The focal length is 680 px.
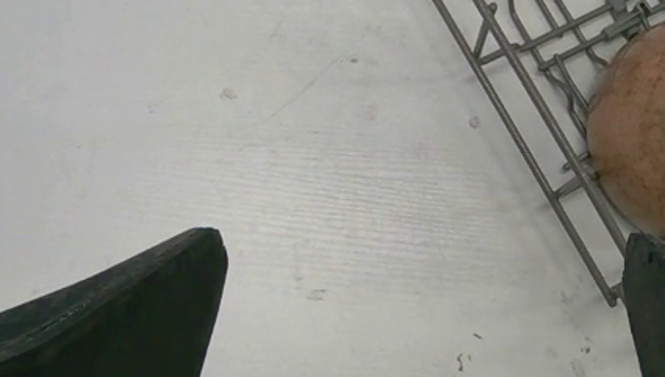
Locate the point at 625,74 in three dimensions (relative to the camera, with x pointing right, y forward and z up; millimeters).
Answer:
(145, 317, 57)

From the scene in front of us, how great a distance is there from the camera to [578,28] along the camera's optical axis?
0.375m

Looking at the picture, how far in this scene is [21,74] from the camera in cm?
39.9

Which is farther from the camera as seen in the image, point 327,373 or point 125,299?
point 327,373

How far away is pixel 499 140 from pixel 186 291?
0.882 feet

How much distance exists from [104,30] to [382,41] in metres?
0.155

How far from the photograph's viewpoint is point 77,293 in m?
0.111

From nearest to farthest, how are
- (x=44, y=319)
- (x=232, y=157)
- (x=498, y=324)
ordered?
(x=44, y=319)
(x=498, y=324)
(x=232, y=157)

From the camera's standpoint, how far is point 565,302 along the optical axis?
35.2cm

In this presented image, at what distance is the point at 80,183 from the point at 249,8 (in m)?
0.132

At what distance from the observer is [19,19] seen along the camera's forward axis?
0.404 m

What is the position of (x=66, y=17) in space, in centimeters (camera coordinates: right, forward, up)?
(-14.6, 40.3, 9.6)

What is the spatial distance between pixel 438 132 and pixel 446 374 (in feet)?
0.429

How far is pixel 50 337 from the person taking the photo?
0.308 feet

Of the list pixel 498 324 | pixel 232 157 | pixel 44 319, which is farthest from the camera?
pixel 232 157

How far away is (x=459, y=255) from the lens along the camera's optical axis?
0.361 m

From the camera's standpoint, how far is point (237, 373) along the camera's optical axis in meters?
0.361

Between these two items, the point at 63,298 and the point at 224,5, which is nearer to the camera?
the point at 63,298

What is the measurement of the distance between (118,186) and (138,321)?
280 mm

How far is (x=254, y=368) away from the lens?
360mm

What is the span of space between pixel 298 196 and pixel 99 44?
0.141 metres

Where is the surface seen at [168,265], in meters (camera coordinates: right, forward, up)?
(-0.028, 0.127, -0.014)

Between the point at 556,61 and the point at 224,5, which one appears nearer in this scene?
the point at 556,61
